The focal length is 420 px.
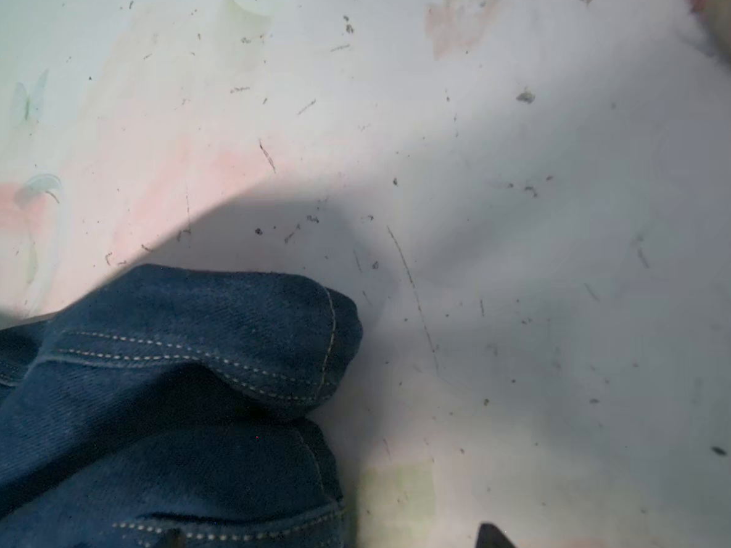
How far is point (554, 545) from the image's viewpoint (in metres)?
0.12

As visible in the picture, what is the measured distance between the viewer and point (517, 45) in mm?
148

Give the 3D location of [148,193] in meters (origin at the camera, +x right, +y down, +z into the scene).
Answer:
(-0.113, -0.038, 0.209)

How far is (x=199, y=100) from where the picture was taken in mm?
204

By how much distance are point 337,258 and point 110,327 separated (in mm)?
83

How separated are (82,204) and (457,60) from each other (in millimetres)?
212

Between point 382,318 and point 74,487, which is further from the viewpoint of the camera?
point 382,318

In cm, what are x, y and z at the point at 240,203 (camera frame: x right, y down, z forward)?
(-5.6, -2.8, 18.3)

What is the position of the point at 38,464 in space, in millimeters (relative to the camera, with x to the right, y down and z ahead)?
(-126, 68, 142)

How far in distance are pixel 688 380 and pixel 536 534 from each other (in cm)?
5.6

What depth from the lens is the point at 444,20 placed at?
160mm

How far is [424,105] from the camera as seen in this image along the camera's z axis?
0.514ft

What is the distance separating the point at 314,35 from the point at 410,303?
4.56 inches

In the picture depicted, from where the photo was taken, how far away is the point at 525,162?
0.460 ft

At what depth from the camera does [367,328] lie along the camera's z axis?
0.15 metres

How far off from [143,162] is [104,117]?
0.164ft

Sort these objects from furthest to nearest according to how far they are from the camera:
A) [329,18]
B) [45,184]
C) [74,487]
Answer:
[45,184]
[329,18]
[74,487]

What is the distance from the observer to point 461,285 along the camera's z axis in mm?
141

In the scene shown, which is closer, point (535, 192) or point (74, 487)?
point (74, 487)

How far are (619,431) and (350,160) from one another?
4.71 inches

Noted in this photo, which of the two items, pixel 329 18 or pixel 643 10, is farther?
pixel 329 18

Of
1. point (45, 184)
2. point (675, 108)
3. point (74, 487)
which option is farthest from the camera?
point (45, 184)

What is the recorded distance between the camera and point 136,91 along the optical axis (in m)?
0.23
